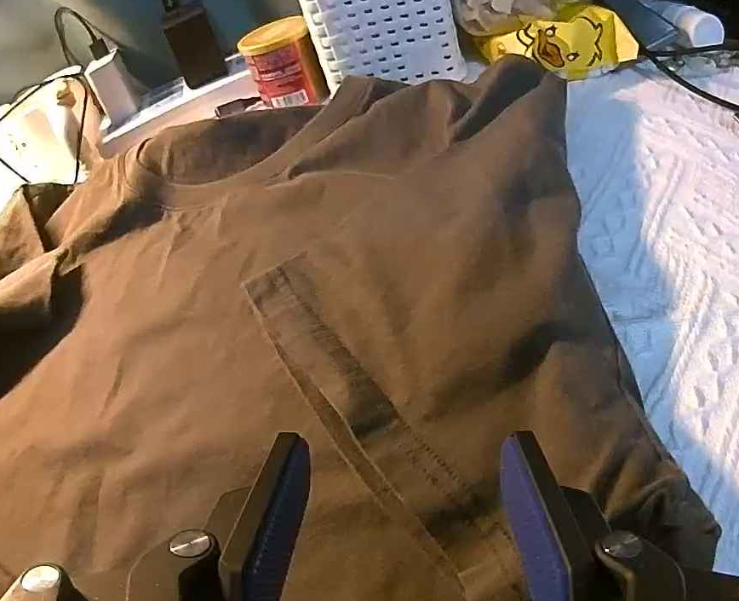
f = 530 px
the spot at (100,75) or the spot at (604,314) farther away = spot at (100,75)
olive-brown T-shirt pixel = (259,296)
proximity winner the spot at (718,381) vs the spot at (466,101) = spot at (718,381)
